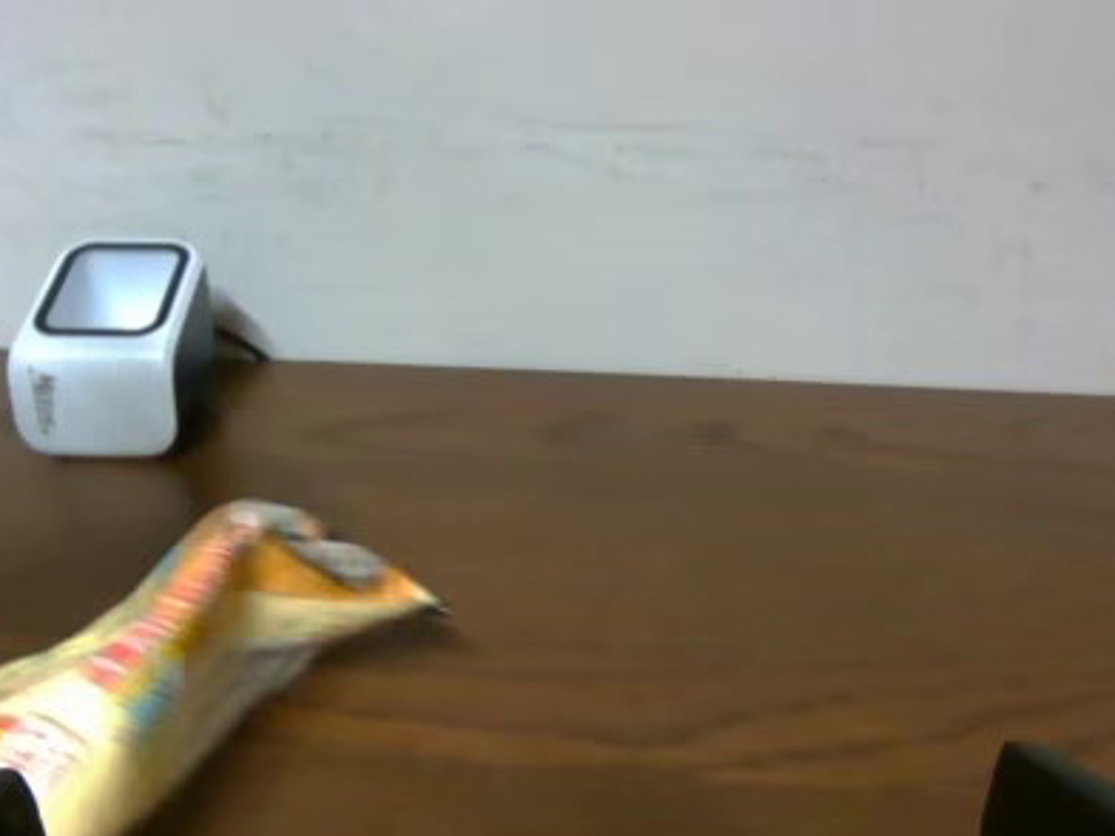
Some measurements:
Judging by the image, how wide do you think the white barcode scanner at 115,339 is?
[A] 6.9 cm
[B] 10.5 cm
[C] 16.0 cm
B
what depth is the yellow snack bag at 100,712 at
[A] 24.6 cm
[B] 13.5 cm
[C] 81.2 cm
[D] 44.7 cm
A
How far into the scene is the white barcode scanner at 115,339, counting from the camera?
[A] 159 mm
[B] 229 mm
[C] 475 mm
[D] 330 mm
C
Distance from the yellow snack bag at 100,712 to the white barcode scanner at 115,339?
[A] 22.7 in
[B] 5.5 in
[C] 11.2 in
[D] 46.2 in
C
